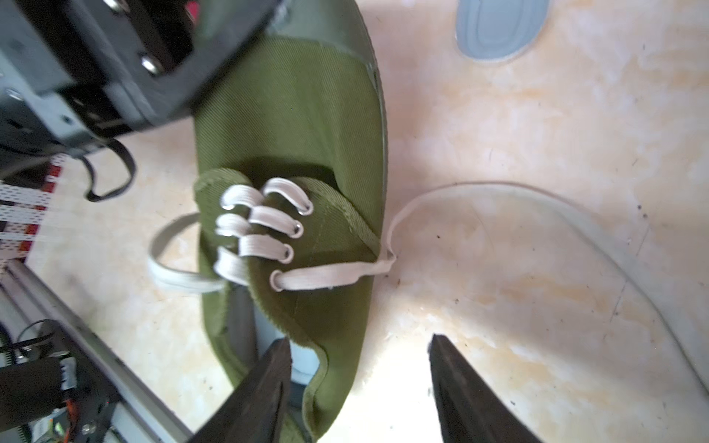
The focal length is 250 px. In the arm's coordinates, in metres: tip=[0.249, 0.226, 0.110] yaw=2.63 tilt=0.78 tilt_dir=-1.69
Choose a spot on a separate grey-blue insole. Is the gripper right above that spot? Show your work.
Separate grey-blue insole: pixel (498, 26)
Spot straight below the gripper: (406, 323)
Gap right in the image: about 0.086 m
Gap up in the image: about 0.216 m
Image right, in the arm's axes = (cos(yaw), sin(yaw)) = (cos(2.63), sin(2.63)) = (-0.872, 0.490)
Image up, in the arm's axes = (-sin(yaw), cos(yaw)) = (-0.490, -0.872)
Move = gap right * image right + gap up * image up = 0.086 * (-0.872, 0.490) + 0.216 * (-0.490, -0.872) = (-0.181, -0.146) m
Goal = tip + move = (0.249, 0.226) + (-0.181, -0.146) = (0.068, 0.080) m
Distance to move = sqrt((-0.181)^2 + (-0.146)^2) = 0.233 m
Lined up (within 0.02 m)? 0.233 >= 0.02, so no
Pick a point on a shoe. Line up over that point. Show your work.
Shoe: pixel (291, 128)
Spot straight below the gripper: (406, 323)
Gap right in the image: about -0.040 m
Gap up in the image: about 0.104 m
Image right, in the arm's axes = (cos(yaw), sin(yaw)) = (cos(2.63), sin(2.63)) = (-0.872, 0.490)
Image up, in the arm's axes = (-sin(yaw), cos(yaw)) = (-0.490, -0.872)
Move = gap right * image right + gap up * image up = -0.040 * (-0.872, 0.490) + 0.104 * (-0.490, -0.872) = (-0.016, -0.110) m
Goal = tip + move = (0.249, 0.226) + (-0.016, -0.110) = (0.233, 0.116) m
Distance to move = sqrt((-0.016)^2 + (-0.110)^2) = 0.111 m
Lined up to begin with (within 0.02 m)? 0.111 >= 0.02, so no
